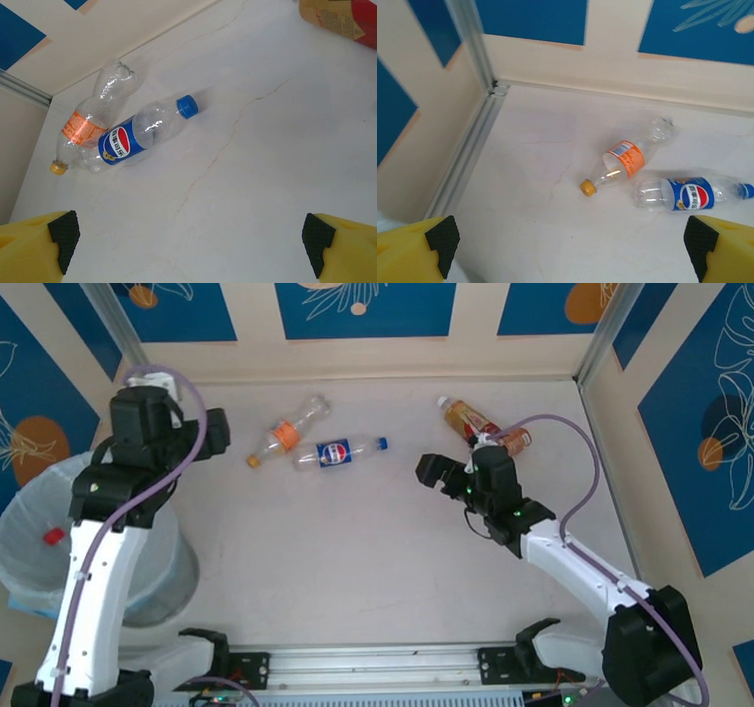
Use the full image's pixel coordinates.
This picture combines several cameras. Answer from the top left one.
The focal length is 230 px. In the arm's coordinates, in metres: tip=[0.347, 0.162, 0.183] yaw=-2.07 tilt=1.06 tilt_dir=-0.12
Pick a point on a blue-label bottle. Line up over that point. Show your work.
Blue-label bottle: pixel (132, 137)
Going straight down, the gripper lands at: (289, 246)
Error right in the image ≈ -0.179 m
Error up in the image ≈ 0.147 m
Image right, in the arm's axes = (cos(yaw), sin(yaw)) = (cos(-2.07), sin(-2.07)) = (-0.479, -0.878)
Image up, in the arm's axes = (-sin(yaw), cos(yaw)) = (0.878, -0.479)
Move = error right × image right + error up × image up = -0.179 × (-0.479, -0.878) + 0.147 × (0.878, -0.479) = (0.215, 0.087) m
Goal = tip + move = (0.347, 0.162) + (0.215, 0.087) = (0.562, 0.249) m
Distance to move = √(0.215² + 0.087²) = 0.232 m
Already lined up (within 0.02 m)? 0.232 ≥ 0.02, so no
